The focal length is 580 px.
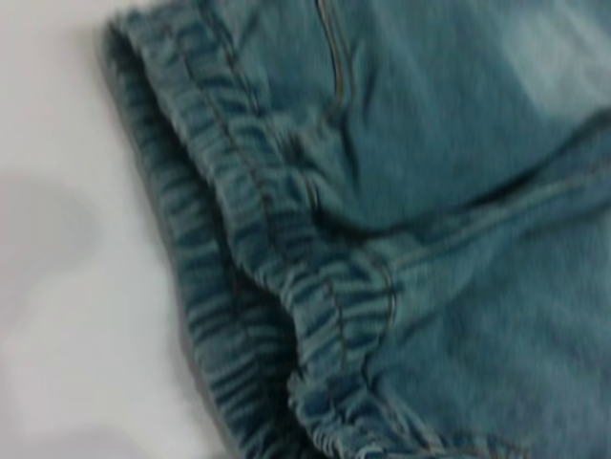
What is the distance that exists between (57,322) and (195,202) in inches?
2.84

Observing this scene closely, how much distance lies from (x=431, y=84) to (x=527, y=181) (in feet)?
0.274

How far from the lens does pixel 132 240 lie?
0.240 m

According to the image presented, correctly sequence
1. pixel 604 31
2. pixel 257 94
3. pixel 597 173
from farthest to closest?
1. pixel 604 31
2. pixel 597 173
3. pixel 257 94

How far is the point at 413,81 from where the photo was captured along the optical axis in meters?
0.345

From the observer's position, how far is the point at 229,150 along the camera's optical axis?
0.842 feet

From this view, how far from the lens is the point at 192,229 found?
0.245m

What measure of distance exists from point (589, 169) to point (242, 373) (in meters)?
0.282

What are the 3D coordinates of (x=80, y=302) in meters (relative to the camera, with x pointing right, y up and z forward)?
(-0.082, -0.027, 0.221)

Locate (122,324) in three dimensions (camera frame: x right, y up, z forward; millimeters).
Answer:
(-68, -36, 226)

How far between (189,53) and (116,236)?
9.3 centimetres

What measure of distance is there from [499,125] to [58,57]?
0.259 m

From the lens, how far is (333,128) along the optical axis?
0.984 ft

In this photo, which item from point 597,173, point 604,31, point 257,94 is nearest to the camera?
point 257,94

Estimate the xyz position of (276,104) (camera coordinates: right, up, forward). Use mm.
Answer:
(-11, 63, 286)

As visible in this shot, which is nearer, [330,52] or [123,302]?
[123,302]

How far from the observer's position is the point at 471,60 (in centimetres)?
38.0

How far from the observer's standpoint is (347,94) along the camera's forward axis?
314mm

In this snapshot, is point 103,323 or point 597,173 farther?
point 597,173

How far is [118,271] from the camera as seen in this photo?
0.233 m

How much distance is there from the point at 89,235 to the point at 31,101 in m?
0.060

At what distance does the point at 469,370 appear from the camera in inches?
11.16

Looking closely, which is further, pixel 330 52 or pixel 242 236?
pixel 330 52
